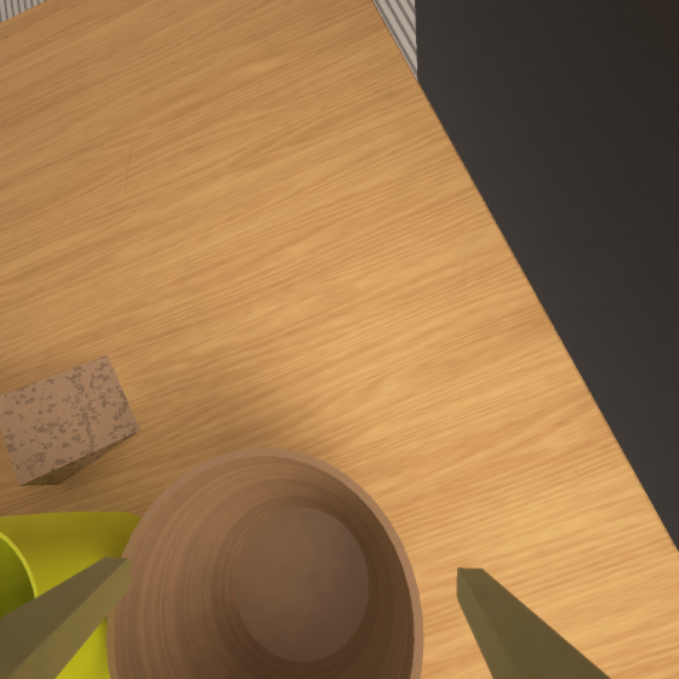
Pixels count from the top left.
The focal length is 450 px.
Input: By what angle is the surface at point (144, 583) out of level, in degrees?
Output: 72
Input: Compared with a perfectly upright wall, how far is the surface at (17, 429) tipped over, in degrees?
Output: 65
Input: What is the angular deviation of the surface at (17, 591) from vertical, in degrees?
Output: 4
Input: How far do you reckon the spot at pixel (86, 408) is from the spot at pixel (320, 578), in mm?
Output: 195
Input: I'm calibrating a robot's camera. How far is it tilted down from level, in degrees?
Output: 70
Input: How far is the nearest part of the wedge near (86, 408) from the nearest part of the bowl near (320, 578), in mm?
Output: 95
